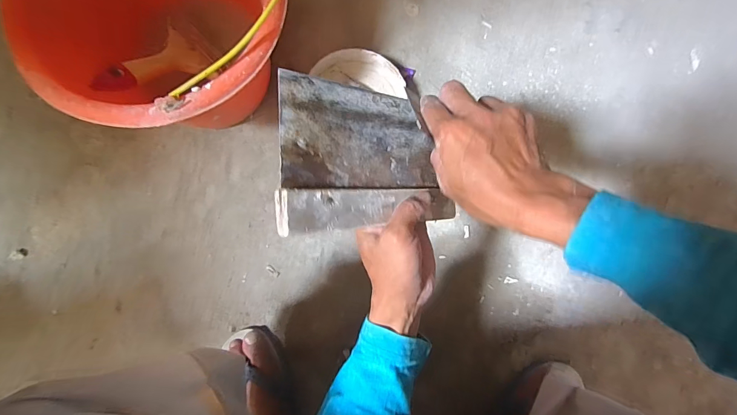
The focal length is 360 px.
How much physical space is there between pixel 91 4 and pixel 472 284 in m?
0.632

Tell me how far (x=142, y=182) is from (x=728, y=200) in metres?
0.913

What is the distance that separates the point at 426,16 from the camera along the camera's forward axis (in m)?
0.584

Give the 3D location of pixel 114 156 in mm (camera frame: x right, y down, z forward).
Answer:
(-402, -81, 575)

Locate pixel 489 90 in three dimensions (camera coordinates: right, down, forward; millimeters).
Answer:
(190, -183, 568)

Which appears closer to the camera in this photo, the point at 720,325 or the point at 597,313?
the point at 720,325

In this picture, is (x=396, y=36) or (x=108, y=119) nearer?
(x=108, y=119)

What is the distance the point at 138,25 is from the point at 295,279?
41.7 centimetres

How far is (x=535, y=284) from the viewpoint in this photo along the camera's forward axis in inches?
22.07

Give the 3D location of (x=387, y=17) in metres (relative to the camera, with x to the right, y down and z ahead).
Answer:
(0.031, -0.305, 0.585)

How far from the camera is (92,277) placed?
0.584 metres

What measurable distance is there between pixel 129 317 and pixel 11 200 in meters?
0.266

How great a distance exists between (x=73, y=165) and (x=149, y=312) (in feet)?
0.863

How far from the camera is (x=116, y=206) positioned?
1.878 feet

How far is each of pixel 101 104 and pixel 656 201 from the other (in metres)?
0.743

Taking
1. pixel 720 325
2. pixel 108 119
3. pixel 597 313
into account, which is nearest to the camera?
pixel 720 325

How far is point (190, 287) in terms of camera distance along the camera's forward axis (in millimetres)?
575

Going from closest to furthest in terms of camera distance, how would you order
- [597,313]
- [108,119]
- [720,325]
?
[720,325], [108,119], [597,313]

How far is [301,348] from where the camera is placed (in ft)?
1.857

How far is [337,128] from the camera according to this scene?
284 mm

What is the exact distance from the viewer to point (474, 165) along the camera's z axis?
0.269 metres

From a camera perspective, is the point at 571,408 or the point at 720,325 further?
the point at 571,408

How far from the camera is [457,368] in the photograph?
0.577m
